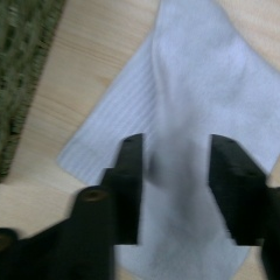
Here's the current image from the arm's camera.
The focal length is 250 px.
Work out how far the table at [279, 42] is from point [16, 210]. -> 17.7 centimetres
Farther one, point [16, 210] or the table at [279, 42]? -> point [16, 210]
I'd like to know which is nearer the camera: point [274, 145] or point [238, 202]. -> point [238, 202]
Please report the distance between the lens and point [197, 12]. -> 12.9 centimetres
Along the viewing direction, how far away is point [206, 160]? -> 12.8 centimetres
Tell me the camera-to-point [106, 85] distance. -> 14.0 centimetres
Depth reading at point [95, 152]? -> 14.6 centimetres
